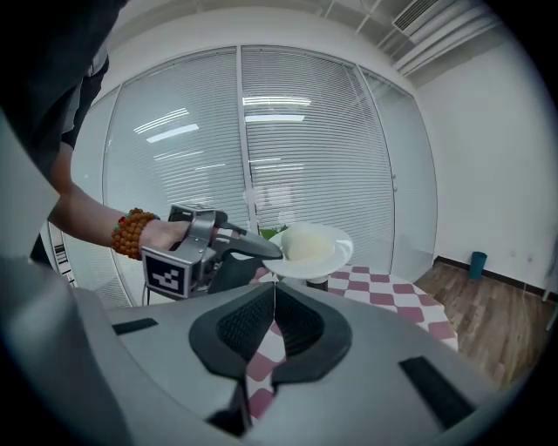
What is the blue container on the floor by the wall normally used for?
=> It is normally used for holding trash.
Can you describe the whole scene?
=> The view is a wide, round-edged one from a gripper whose dark jaws are at the bottom, with a person's arm and a second gripper on the left near a white dish. Below the dish is a checkered surface, and behind it are tall glass panels with blinds. On the right are a white wall, a wood-look floor and a blue bin.
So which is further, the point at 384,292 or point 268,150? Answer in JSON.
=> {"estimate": "point 268,150"}
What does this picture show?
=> A person wearing a beaded bracelet uses a hand-held gripper to hold a white dish above a checkered surface, seen from another gripper's camera.
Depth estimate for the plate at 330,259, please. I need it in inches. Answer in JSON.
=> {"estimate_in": 6.9}
